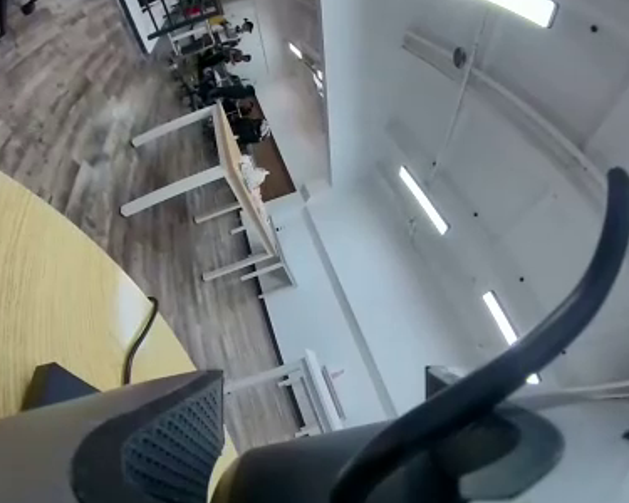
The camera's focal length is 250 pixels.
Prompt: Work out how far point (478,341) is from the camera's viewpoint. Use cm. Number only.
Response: 393.7

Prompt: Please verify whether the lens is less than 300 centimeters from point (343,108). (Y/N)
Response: N.

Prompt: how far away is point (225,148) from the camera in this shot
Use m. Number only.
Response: 1.528

